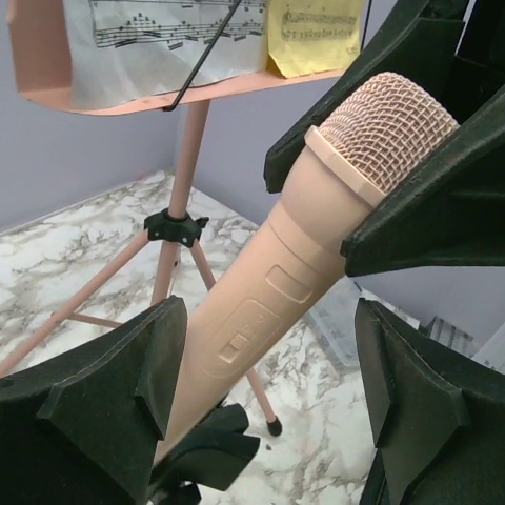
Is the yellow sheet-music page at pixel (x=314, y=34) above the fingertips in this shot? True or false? True.
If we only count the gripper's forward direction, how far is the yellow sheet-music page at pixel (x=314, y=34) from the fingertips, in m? 0.333 meters.
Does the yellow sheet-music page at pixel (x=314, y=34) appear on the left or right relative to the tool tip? Right.
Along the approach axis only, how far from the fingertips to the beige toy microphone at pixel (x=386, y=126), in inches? 0.9 inches.
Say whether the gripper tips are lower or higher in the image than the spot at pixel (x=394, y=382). Higher.
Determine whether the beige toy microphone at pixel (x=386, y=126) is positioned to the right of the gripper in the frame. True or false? True.
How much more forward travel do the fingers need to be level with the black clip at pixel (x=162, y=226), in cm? 23.8 centimeters.
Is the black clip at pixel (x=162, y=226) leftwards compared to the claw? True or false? True.
